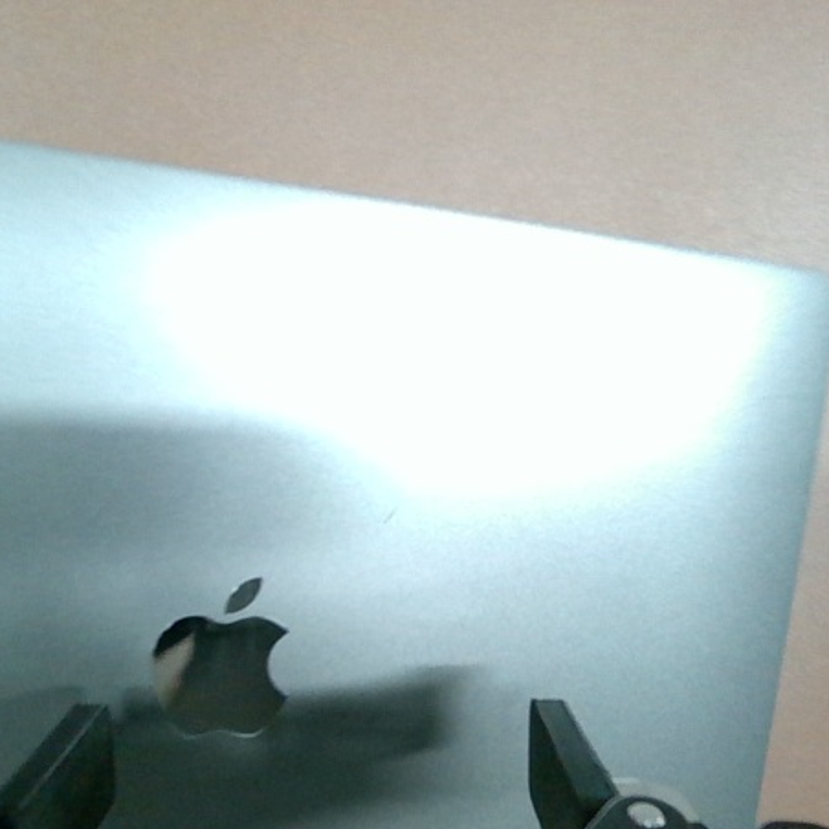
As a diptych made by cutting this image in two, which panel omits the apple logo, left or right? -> right
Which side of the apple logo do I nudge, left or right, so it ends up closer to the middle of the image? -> left
